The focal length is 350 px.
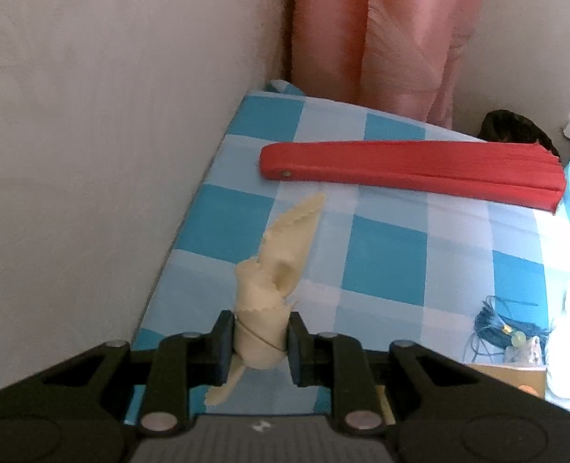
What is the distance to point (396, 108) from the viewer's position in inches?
14.40

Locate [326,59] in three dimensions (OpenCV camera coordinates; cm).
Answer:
(5.6, -22.0, 40.4)

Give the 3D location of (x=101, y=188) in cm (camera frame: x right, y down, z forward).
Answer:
(-7.9, -1.9, 13.3)

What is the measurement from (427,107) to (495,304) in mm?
251

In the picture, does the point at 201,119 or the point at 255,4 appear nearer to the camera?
the point at 201,119

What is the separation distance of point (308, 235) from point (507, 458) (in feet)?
0.393

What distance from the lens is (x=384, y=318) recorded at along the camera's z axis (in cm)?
20.0

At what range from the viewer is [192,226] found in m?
0.230

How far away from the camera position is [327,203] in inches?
9.59

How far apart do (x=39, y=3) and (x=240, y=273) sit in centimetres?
13.3

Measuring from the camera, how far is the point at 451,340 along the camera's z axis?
0.192 meters

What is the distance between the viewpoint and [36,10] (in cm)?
6.8

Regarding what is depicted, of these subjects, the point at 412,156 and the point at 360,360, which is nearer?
the point at 360,360

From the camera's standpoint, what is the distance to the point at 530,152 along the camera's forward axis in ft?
0.827

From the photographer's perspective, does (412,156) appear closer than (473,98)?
Yes

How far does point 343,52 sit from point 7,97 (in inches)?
15.70

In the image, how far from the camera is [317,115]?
29.1 cm

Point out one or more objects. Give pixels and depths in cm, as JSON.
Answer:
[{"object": "knotted cream cloth", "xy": [265, 311], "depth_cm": 13.9}]
